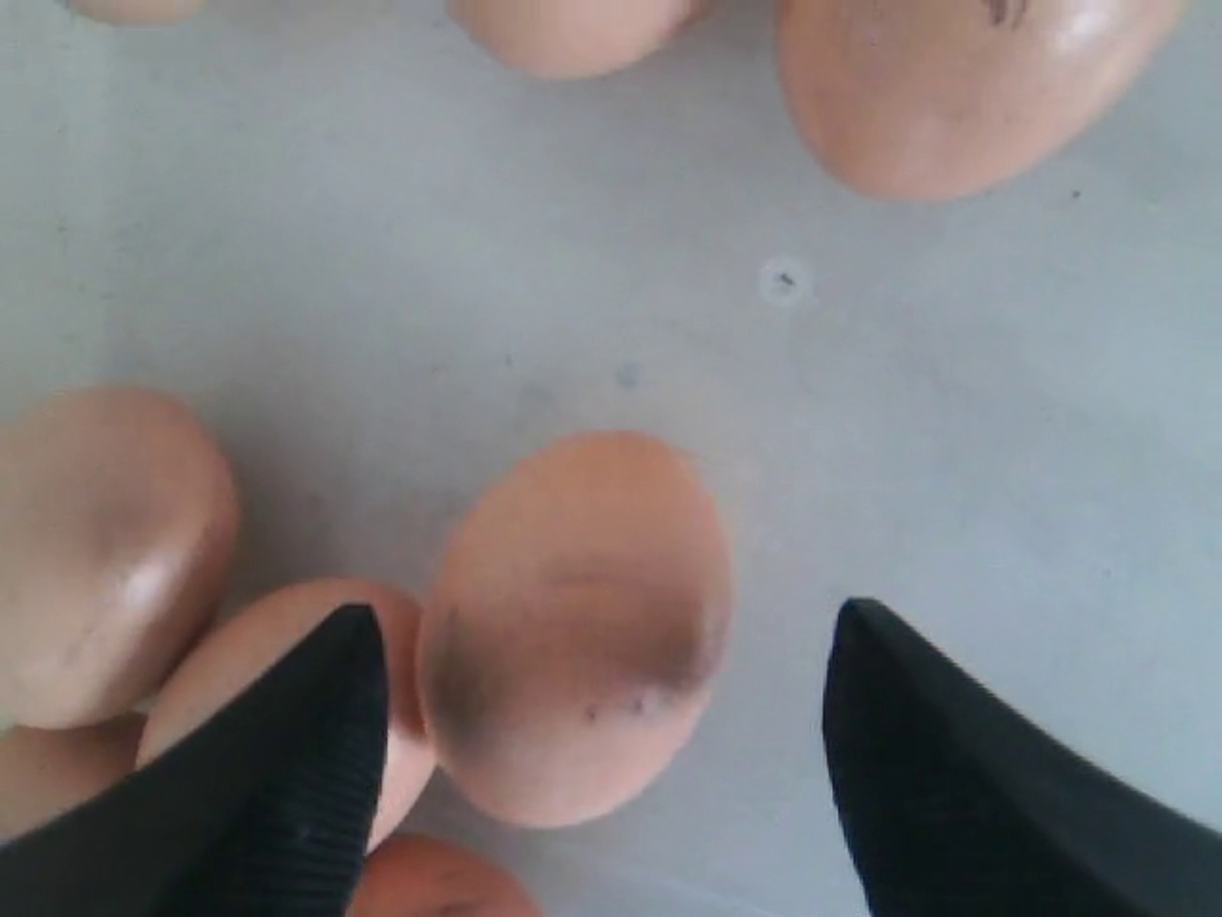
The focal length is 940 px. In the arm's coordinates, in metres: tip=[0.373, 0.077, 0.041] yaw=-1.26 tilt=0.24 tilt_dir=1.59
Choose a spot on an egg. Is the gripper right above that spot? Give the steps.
Egg: pixel (927, 100)
Spot straight below the gripper: (604, 668)
Offset right in the image ≈ 0.032 m
Offset up in the image ≈ 0.069 m
Image right, in the arm's axes = (cos(yaw), sin(yaw)) = (cos(-1.26), sin(-1.26)) = (0.306, -0.952)
Image up, in the arm's axes = (-sin(yaw), cos(yaw)) = (0.952, 0.306)
Move = offset right × image right + offset up × image up = 0.032 × (0.306, -0.952) + 0.069 × (0.952, 0.306) = (0.075, -0.009) m
Target = tip + move = (0.373, 0.077) + (0.075, -0.009) = (0.448, 0.068) m
Distance to move = √(0.075² + (-0.009)²) = 0.076 m
Lined up (within 0.02 m)? 0.076 ≥ 0.02, so no
